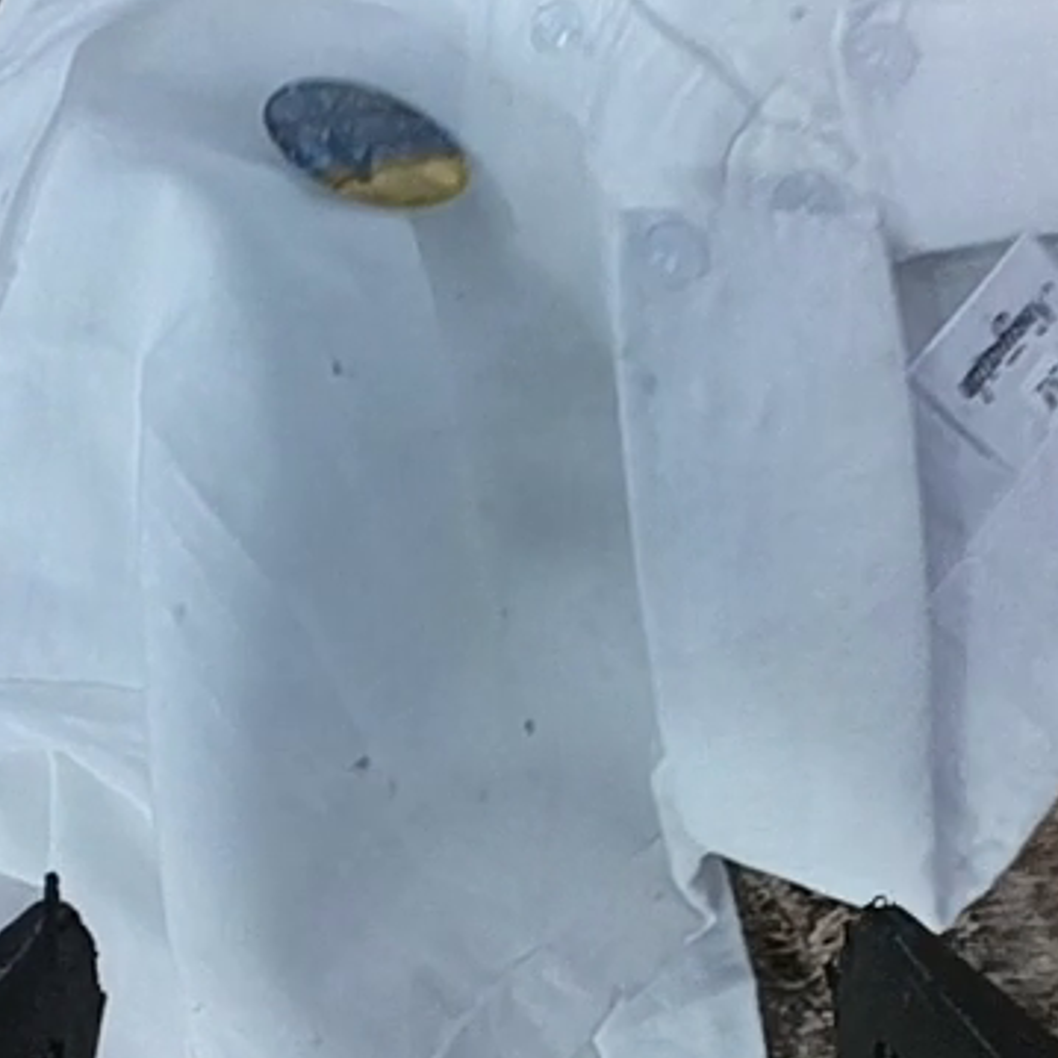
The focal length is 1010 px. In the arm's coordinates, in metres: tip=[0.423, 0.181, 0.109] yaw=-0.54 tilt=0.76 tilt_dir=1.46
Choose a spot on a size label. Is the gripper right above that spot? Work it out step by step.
Size label: at (1003, 372)
Spot straight below the gripper: (634, 855)
Gap right in the image ≈ 0.066 m
Gap up in the image ≈ 0.076 m
Image right, in the arm's axes = (cos(yaw), sin(yaw)) = (cos(-0.54), sin(-0.54)) = (0.858, -0.514)
Image up, in the arm's axes = (-sin(yaw), cos(yaw)) = (0.514, 0.858)
Move = gap right × image right + gap up × image up = 0.066 × (0.858, -0.514) + 0.076 × (0.514, 0.858) = (0.096, 0.031) m
Goal = tip + move = (0.423, 0.181) + (0.096, 0.031) = (0.519, 0.212) m
Length of the move = √(0.096² + 0.031²) = 0.101 m
Lined up (within 0.02 m)? 0.101 ≥ 0.02, so no
